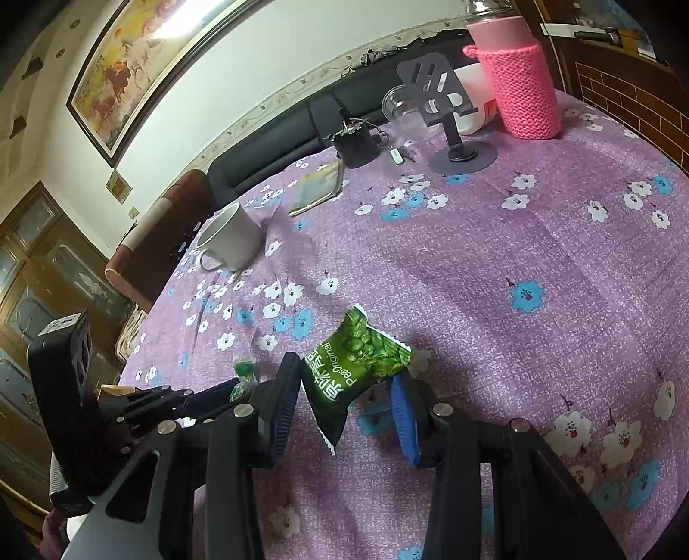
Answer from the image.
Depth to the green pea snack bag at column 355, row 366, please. 4.0 inches
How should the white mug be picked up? Grip it gently by the handle or around the body and keep it upright in case there is liquid inside.
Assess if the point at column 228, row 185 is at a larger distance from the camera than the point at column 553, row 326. Yes
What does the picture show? A gripper holds a small green snack packet over a table with a purple floral cloth, with a mug and other items on it and a dark sofa behind.
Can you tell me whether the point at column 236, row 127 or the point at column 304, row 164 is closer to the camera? The point at column 304, row 164
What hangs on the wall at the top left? A framed painting
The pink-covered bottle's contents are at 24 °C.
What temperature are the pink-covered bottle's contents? The contents are at 24 °C.
